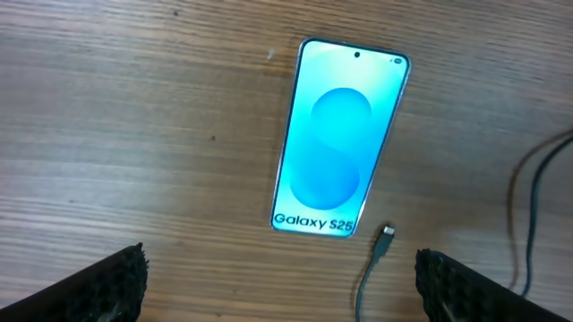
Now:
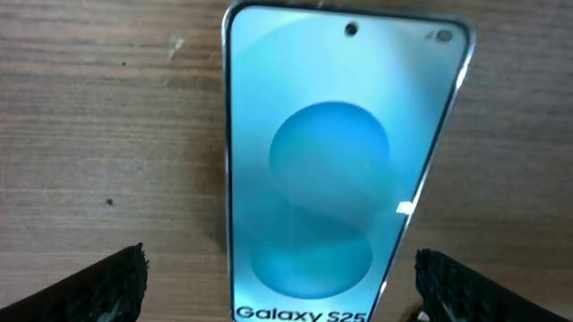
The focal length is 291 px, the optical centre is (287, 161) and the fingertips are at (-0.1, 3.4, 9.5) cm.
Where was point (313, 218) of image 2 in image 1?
[330, 152]
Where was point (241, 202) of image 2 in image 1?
[291, 139]
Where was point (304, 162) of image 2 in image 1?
[329, 118]
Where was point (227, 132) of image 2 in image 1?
[292, 97]
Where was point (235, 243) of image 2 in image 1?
[283, 167]
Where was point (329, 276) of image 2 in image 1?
[334, 193]
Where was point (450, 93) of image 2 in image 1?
[400, 89]
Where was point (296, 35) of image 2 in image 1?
[333, 55]
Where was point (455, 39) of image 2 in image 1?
[402, 63]
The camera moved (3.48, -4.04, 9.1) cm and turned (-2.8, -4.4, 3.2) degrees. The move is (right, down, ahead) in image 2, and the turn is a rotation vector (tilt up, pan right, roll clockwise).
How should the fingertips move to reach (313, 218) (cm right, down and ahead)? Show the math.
In image 1: (330, 152)
Lens distortion: small
Without the rotation = (330, 152) rotated by (2.8, 4.4, -3.2) degrees = (352, 134)
Shift in y = 134 - 218 = -84 px
Pixels from centre = 134 - 161 = -27 px
Depth = (focal length * move down - pixels from centre * move ahead) / shift = (291 * (-4.04) - (-27) * 9.1) / (-84) = (-1175.64 - (-245.7)) / (-84) = -929.94 / (-84) = 11.1 cm
Right of the camera = (x - centre x) * depth / focal length = (313 - 287) * 11.1 / 291 = 1.0 cm
Down from the camera = (y - centre y) * depth / focal length = (218 - 161) * 11.1 / 291 = 2.2 cm
From the fingertips = (right, down, depth) - fingertips = (1.0, 2.2, 11.1) - (-0.1, 3.4, 9.5) = (1.1, -1.2, 1.6) cm
Between the fingers? no
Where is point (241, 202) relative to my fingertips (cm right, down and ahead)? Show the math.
In image 1: (291, 139)
Lens distortion: small
Without the rotation = (291, 139) rotated by (2.8, 4.4, -3.2) degrees = (312, 124)
Shift in y = 124 - 202 = -78 px
Pixels from centre = 124 - 161 = -37 px
Depth = (focal length * move down - pixels from centre * move ahead) / shift = (291 * (-4.04) - (-37) * 9.1) / (-78) = (-1175.64 - (-336.7)) / (-78) = -838.94 / (-78) = 10.8 cm
Right of the camera = (x - centre x) * depth / focal length = (241 - 287) * 10.8 / 291 = -1.7 cm
Down from the camera = (y - centre y) * depth / focal length = (202 - 161) * 10.8 / 291 = 1.5 cm
From the fingertips = (right, down, depth) - fingertips = (-1.7, 1.5, 10.8) - (-0.1, 3.4, 9.5) = (-1.6, -1.9, 1.3) cm
Between the fingers? no
